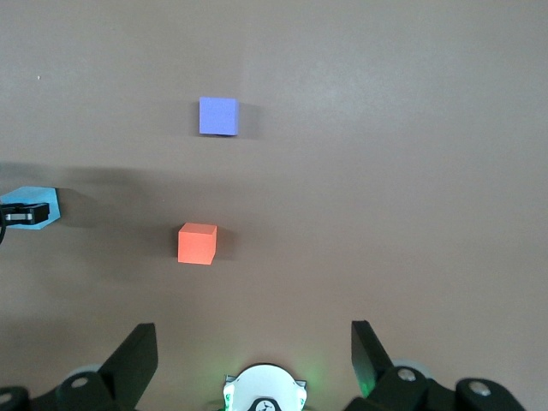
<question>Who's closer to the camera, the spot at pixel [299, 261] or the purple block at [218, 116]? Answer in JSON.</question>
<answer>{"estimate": "purple block at [218, 116]"}</answer>
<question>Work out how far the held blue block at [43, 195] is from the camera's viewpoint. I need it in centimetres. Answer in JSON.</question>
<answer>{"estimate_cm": 60.6}</answer>
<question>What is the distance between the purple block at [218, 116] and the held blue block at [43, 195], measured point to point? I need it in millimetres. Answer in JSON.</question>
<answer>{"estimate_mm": 361}</answer>
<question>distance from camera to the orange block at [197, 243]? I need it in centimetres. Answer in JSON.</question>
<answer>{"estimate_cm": 61.4}</answer>
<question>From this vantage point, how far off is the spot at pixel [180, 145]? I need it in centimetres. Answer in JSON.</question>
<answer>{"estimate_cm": 63.0}</answer>
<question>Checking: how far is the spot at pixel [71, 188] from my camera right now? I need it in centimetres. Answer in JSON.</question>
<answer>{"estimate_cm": 65.1}</answer>
